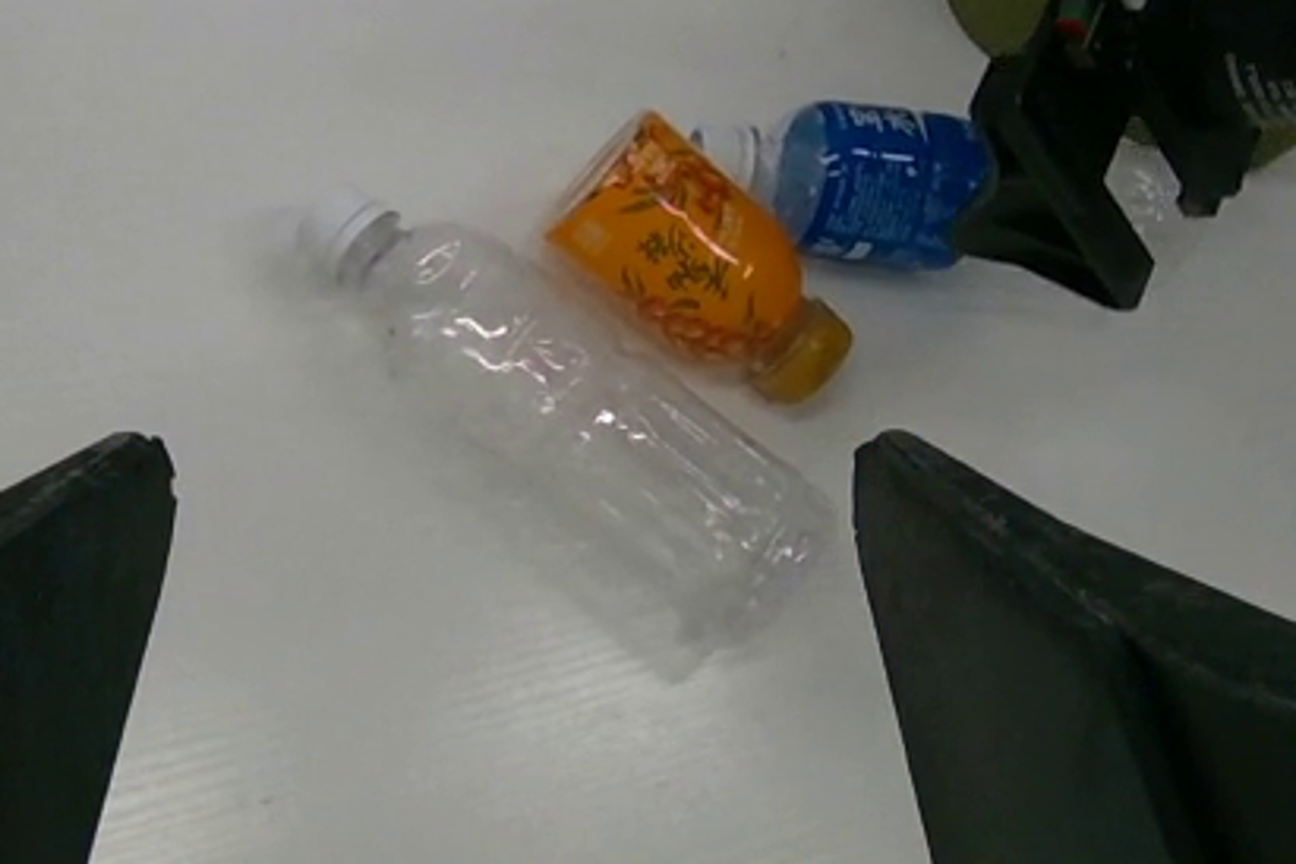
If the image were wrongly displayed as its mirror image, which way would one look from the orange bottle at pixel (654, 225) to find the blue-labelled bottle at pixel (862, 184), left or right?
Left

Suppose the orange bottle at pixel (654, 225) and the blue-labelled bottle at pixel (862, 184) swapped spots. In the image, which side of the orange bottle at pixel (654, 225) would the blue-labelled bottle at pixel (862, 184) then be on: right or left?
Left

